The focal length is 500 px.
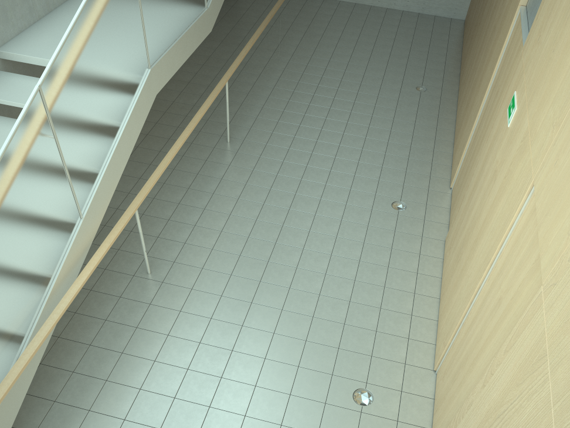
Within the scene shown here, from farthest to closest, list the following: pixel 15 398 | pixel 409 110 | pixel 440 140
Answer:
pixel 409 110
pixel 440 140
pixel 15 398

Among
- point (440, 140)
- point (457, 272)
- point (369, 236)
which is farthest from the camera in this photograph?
point (440, 140)

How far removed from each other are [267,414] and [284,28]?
823 cm

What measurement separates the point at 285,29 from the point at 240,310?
702 cm

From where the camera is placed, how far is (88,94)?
4.11m

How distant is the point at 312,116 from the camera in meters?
8.11

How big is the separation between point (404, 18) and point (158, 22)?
7396mm

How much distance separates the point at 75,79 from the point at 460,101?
6160 mm

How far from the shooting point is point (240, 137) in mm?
7536

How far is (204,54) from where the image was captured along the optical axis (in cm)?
951

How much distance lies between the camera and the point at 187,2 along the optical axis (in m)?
5.74

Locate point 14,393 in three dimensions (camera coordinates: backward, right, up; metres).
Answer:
(-3.41, -1.98, -1.27)

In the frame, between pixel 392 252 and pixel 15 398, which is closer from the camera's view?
pixel 15 398

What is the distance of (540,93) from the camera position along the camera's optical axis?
12.3ft

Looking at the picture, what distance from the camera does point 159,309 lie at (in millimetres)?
4903

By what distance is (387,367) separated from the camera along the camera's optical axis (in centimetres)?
450

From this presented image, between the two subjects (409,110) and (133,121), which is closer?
(133,121)

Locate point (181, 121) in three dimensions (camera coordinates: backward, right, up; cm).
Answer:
(-778, -148, 125)

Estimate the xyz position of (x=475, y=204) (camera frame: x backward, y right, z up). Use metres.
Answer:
(-4.85, 1.76, 0.07)

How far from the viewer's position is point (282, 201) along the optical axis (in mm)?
6436

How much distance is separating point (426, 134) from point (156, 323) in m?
5.02

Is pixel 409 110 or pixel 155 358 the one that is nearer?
pixel 155 358

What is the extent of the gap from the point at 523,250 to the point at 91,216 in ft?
10.7
